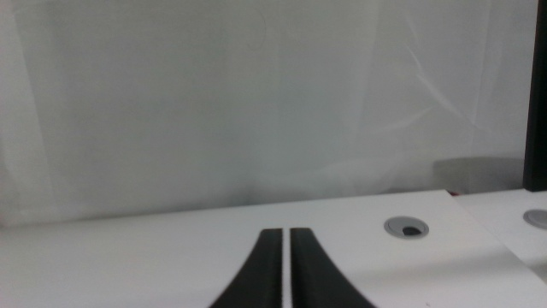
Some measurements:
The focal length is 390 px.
* **pixel 351,91 vs pixel 354,257 nearer camera:** pixel 354,257
* **pixel 502,159 vs pixel 424,40 nearer camera:** pixel 424,40
* **pixel 393,253 vs pixel 376,63 nearer camera:** pixel 393,253
* **depth to pixel 476,198 (cm):** 61.4
* **dist pixel 424,40 to pixel 476,198 (cm):** 26.1
